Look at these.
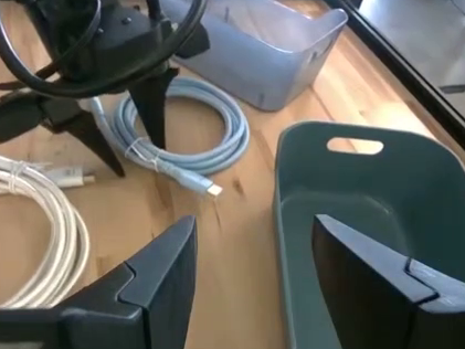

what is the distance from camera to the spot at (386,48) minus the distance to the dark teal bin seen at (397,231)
~193 mm
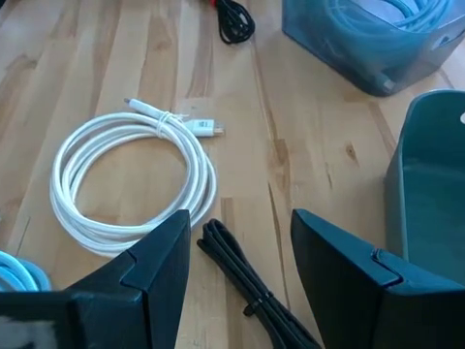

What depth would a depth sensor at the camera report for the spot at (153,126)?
~310 mm
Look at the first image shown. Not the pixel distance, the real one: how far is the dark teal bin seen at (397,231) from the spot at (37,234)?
~298 mm
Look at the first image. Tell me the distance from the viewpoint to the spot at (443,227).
~279 mm
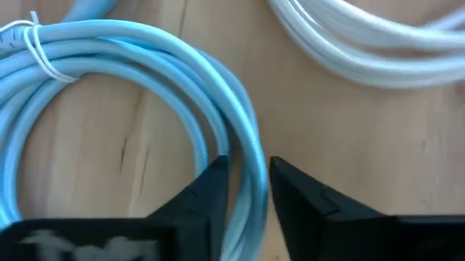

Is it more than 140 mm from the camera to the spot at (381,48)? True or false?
false
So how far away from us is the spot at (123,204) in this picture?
~110 mm
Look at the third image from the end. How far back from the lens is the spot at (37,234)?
~271 mm
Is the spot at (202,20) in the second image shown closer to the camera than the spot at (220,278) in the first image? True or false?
false
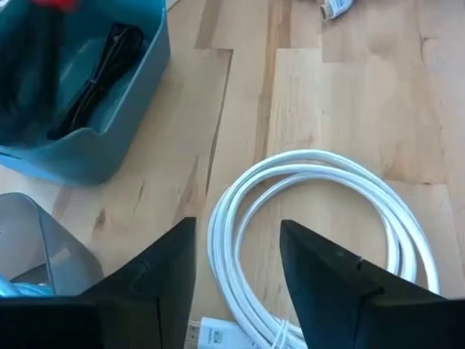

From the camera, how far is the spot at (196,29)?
~345 mm
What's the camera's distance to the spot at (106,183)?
~263 mm
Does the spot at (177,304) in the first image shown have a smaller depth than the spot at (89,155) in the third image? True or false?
true
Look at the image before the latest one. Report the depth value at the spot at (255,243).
~99 mm
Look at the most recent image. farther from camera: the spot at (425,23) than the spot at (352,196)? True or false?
true
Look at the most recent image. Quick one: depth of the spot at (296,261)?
~91 mm
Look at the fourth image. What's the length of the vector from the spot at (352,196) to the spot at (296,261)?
~163 mm
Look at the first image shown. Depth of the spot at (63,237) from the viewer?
~258 mm
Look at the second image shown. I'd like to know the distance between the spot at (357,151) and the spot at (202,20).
~283 mm
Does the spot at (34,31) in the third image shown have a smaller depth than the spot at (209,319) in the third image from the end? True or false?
true
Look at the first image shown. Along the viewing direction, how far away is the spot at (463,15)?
~2826 mm
